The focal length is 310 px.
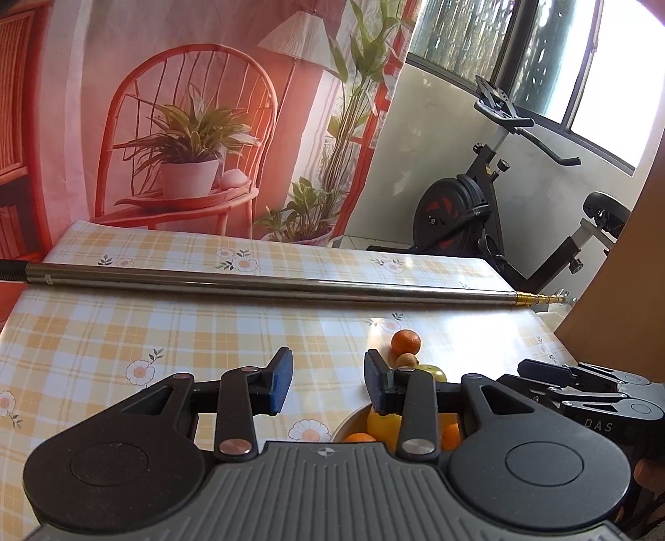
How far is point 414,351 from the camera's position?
34.5cm

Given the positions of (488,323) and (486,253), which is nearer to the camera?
(488,323)

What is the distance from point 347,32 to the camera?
1.931 feet

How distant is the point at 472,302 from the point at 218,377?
40.8 centimetres

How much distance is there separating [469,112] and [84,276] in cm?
162.4

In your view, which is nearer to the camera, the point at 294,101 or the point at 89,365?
the point at 89,365

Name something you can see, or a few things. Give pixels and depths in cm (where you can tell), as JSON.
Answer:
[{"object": "small brown longan", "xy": [407, 359]}, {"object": "green apple", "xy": [432, 372]}, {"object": "checked tablecloth", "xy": [124, 333], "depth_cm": 26.9}, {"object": "yellow citrus", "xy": [385, 424], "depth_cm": 22.5}]

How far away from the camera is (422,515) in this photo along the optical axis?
0.131ft

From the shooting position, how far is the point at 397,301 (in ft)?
1.406

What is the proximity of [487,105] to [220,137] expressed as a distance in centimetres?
99.1

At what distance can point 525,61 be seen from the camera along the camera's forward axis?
1105 millimetres

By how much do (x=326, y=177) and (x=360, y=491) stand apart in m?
0.910

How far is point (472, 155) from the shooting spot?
4.582ft

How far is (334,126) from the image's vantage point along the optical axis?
0.778 m

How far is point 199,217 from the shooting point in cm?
62.6

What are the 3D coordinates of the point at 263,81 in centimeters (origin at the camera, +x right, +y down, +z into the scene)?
(-13.0, -40.9, 53.2)

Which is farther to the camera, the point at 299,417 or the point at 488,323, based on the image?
the point at 488,323

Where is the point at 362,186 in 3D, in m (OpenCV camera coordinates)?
(0.125, -0.334, 1.057)
